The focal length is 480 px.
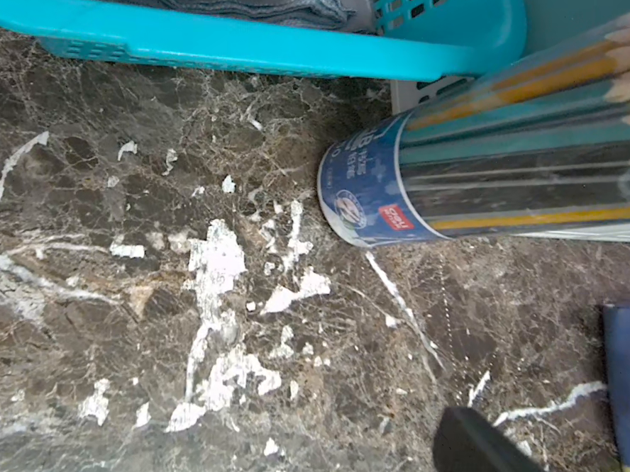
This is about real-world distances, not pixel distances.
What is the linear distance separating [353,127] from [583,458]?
0.272 meters

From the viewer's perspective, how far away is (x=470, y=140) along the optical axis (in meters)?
0.211

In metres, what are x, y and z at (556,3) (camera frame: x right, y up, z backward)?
(0.114, 0.107, -0.248)

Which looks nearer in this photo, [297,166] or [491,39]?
[491,39]

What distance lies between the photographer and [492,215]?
21.9 centimetres

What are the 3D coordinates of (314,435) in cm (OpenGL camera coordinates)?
(-0.4, -10.2, -29.1)

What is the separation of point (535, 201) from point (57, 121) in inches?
8.56

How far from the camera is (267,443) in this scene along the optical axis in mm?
274

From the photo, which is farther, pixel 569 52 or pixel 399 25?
pixel 399 25

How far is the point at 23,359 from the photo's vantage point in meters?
0.209

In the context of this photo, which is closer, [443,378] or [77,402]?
[77,402]

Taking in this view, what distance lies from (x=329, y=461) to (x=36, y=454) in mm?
157

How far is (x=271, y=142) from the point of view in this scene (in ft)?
0.950

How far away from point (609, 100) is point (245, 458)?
0.725 ft

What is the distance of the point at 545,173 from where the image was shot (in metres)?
0.190

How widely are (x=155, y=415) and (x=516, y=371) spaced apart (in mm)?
253

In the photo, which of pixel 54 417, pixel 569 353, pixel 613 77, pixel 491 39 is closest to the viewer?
pixel 613 77

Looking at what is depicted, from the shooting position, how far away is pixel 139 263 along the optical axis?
24.1 cm

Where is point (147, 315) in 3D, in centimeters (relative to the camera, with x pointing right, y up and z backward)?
(-8.7, -3.8, -24.2)

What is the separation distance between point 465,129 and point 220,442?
187 mm

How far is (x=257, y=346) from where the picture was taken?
10.82 inches

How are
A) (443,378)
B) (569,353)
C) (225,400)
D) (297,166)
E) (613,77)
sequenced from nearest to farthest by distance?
(613,77) → (225,400) → (297,166) → (443,378) → (569,353)

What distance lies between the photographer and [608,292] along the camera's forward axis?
44.4cm
